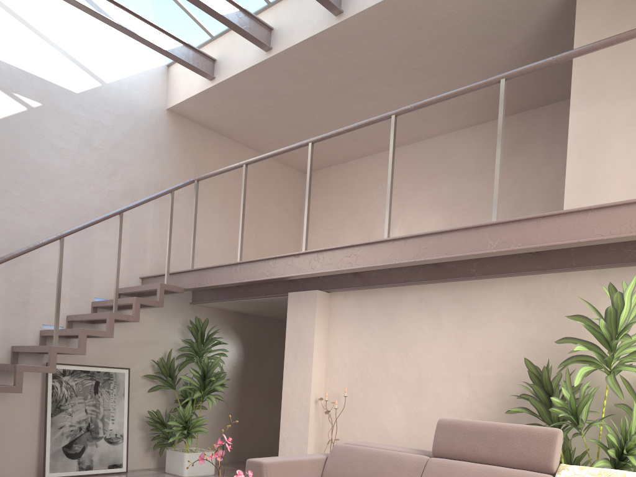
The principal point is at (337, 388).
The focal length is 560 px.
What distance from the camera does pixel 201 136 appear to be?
7038mm

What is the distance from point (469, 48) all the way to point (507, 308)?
261 cm

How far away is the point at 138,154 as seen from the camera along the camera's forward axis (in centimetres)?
642

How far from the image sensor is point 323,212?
814 centimetres

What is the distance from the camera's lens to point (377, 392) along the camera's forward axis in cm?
511

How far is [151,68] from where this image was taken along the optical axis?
6.49m

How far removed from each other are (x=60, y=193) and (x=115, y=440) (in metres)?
2.64

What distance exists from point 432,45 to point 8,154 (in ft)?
13.6

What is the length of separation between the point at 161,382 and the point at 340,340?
8.42 ft

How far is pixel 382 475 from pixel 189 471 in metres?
3.23

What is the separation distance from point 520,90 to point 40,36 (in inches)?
191

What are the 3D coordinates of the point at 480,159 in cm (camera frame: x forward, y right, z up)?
(653, 166, 266)

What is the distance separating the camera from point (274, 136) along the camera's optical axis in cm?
722

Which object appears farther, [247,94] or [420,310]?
[247,94]

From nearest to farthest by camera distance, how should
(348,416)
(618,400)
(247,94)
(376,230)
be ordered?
1. (618,400)
2. (348,416)
3. (247,94)
4. (376,230)

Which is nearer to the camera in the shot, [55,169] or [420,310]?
[420,310]

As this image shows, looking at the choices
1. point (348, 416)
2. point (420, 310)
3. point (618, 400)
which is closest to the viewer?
point (618, 400)

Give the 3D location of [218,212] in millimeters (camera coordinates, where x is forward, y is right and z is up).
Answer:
(7289, -1530, 2281)

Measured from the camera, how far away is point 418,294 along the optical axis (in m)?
4.86

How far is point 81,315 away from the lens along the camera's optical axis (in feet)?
18.6

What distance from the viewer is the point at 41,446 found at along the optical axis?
18.9 ft

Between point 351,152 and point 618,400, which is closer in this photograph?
point 618,400

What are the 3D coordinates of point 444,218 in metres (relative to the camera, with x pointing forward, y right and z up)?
(6.81, 1.30, 2.07)
